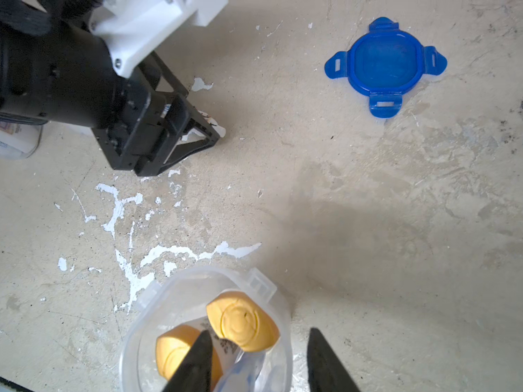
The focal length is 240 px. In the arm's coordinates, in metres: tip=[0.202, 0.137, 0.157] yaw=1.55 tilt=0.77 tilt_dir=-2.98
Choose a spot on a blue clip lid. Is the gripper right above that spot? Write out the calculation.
Blue clip lid: pixel (383, 66)
Where the gripper would land: (268, 330)
Error right in the picture ≈ 0.123 m
Error up in the picture ≈ 0.250 m
Picture right, in the arm's axes = (cos(yaw), sin(yaw)) = (cos(1.55), sin(1.55)) = (0.021, 1.000)
Picture up, in the arm's axes = (-sin(yaw), cos(yaw)) = (-1.000, 0.021)
Move = error right × picture right + error up × picture up = 0.123 × (0.021, 1.000) + 0.250 × (-1.000, 0.021) = (-0.247, 0.128) m
Target = tip + move = (0.202, 0.137) + (-0.247, 0.128) = (-0.045, 0.265) m
Distance to move = √((-0.247)² + 0.128²) = 0.278 m
Lined up (within 0.02 m)? 0.278 ≥ 0.02, so no
